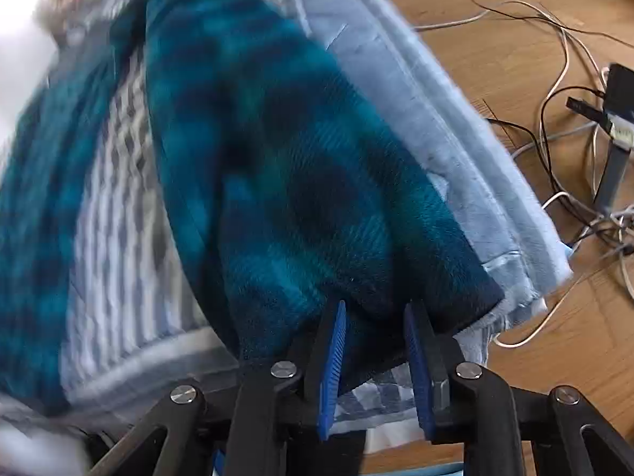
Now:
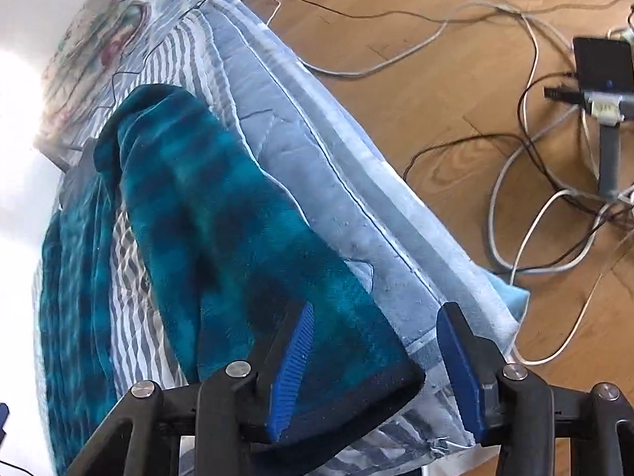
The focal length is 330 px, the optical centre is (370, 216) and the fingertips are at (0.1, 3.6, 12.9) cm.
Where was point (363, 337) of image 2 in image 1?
[445, 252]
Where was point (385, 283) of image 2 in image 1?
[461, 202]
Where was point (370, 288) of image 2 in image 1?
[444, 202]
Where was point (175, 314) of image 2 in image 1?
[186, 191]
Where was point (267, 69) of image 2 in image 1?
out of view
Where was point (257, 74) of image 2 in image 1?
out of view
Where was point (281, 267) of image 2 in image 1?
[348, 160]
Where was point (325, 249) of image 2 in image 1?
[405, 153]
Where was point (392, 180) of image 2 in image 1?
[470, 111]
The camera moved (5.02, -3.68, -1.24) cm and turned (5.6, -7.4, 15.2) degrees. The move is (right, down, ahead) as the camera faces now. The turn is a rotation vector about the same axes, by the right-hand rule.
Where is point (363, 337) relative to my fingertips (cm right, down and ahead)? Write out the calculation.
In image 1: (445, 252)
Lens distortion: small
With the camera's turn undone = (445, 252) rotated by (-5.6, 7.4, -15.2) degrees = (504, 259)
Shift in x = 504 - 363 = 141 px
Pixels from centre = 504 - 370 = 134 px
Depth = (focal length * move right - pixels from centre * move ahead) / shift = (330 * 5.02 - 134 * (-1.24)) / 141 = (1656.6 - (-166.16)) / 141 = 1822.76 / 141 = 12.9 cm
Right of the camera ~ -0.3 cm
Down from the camera ~ 5.0 cm
Offset = (right, down, depth) - fingertips = (-0.3, 5.0, 12.9) - (0.1, 3.6, 12.9) = (-0.4, 1.4, 0.0) cm
Between the fingers? maybe
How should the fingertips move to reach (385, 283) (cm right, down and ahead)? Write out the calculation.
In image 1: (461, 202)
Lens distortion: small
With the camera's turn undone = (461, 202) rotated by (-5.6, 7.4, -15.2) degrees = (505, 204)
Shift in x = 505 - 385 = 120 px
Pixels from centre = 505 - 370 = 135 px
Depth = (focal length * move right - pixels from centre * move ahead) / shift = (330 * 5.02 - 135 * (-1.24)) / 120 = (1656.6 - (-167.4)) / 120 = 1824 / 120 = 15.2 cm
Right of the camera = (x - centre x) * depth / focal length = (385 - 370) * 15.2 / 330 = 0.7 cm
Down from the camera = (y - centre y) * depth / focal length = (283 - 216) * 15.2 / 330 = 3.1 cm
Offset = (right, down, depth) - fingertips = (0.7, 3.1, 15.2) - (0.1, 3.6, 12.9) = (0.6, -0.5, 2.3) cm
Between the fingers? no
